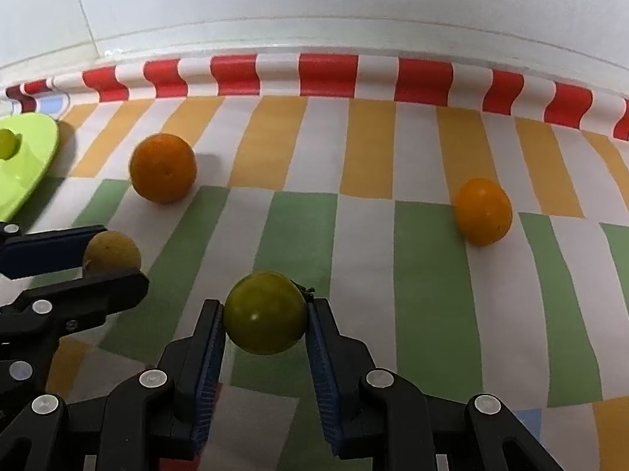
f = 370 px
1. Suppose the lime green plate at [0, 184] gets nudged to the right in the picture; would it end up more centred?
Yes.
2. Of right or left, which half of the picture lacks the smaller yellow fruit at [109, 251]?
Right.
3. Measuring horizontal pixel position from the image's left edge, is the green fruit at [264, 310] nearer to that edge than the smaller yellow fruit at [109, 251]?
No.
